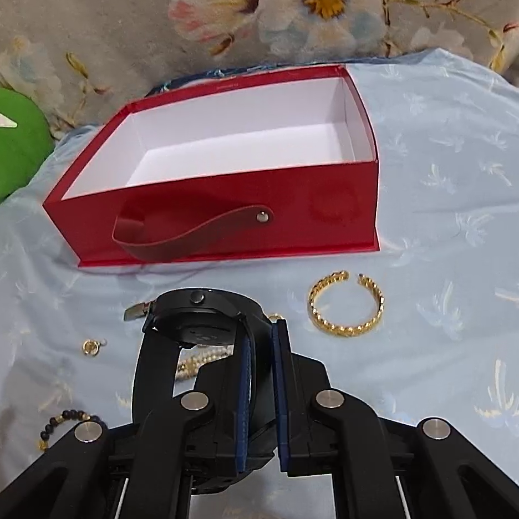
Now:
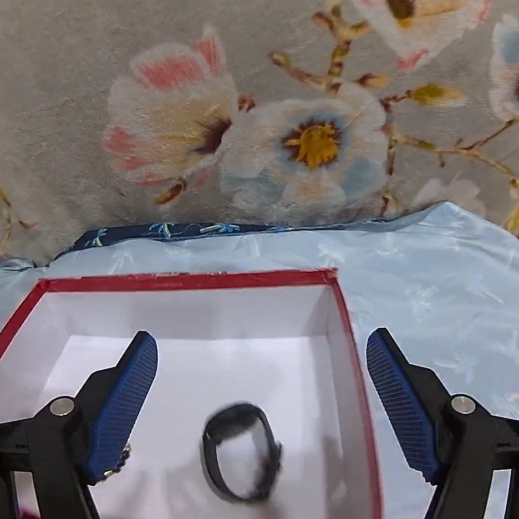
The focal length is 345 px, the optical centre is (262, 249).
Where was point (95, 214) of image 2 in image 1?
[161, 71]
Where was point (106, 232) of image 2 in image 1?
[171, 82]
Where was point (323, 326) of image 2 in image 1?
[342, 113]
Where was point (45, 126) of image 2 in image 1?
[121, 7]
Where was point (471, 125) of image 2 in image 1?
out of view
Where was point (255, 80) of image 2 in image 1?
out of view
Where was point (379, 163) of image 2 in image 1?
[378, 15]
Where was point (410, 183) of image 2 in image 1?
[404, 31]
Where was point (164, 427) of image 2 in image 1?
hidden
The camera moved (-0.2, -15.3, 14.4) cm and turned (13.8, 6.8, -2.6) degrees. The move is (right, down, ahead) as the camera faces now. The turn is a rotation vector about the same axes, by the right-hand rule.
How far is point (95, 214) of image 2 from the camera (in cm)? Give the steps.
Same point in image 1: (161, 71)
Lens distortion: too large to triangulate
Estimated depth ≈ 47.2 cm
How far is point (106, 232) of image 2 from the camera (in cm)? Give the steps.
Same point in image 1: (171, 82)
Lens distortion: too large to triangulate
Estimated depth ≈ 47.1 cm
